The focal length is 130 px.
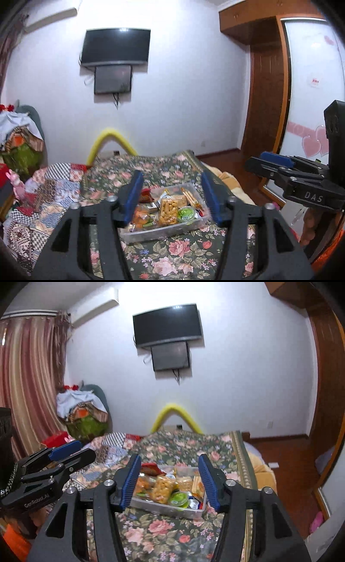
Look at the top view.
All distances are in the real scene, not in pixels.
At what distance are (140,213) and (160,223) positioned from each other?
0.194 ft

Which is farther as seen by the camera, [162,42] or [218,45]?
[218,45]

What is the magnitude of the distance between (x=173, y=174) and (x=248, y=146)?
1.94 metres

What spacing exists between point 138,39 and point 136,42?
0.161 feet

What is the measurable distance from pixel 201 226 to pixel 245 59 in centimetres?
252.0

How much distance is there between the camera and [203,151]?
2017 mm

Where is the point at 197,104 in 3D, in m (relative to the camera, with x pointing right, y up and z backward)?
(0.320, 0.462, -1.687)

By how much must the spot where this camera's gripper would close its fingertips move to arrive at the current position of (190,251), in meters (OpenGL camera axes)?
(0.047, -0.266, -0.127)

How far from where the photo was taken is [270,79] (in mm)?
1465

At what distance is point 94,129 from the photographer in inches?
50.31

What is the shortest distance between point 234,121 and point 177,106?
1132 millimetres

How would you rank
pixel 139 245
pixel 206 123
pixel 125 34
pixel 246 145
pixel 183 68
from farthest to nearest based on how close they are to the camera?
pixel 246 145 → pixel 206 123 → pixel 183 68 → pixel 125 34 → pixel 139 245

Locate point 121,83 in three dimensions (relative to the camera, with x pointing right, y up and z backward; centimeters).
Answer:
(-51.5, 55.9, -118.0)

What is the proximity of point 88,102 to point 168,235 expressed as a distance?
1397 mm

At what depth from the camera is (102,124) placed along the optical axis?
1.30 metres

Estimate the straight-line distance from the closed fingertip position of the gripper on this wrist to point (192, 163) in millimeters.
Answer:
618

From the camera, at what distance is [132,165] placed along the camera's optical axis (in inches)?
27.86

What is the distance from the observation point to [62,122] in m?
1.08

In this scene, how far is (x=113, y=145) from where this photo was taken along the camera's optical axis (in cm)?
141.8

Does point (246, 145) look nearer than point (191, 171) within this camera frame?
No

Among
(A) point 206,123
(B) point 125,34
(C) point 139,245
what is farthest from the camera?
(A) point 206,123

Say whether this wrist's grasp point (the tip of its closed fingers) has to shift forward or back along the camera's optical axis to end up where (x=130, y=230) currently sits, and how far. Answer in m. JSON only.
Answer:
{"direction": "forward", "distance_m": 0.158}

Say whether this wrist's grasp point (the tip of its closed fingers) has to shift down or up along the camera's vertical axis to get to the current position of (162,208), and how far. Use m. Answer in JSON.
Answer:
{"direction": "down", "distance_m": 0.146}

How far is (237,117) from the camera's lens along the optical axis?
2.09m

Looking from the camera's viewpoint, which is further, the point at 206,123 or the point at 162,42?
the point at 206,123

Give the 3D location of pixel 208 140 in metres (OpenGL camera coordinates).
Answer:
(0.545, -0.014, -1.979)

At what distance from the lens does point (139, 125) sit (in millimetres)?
1481
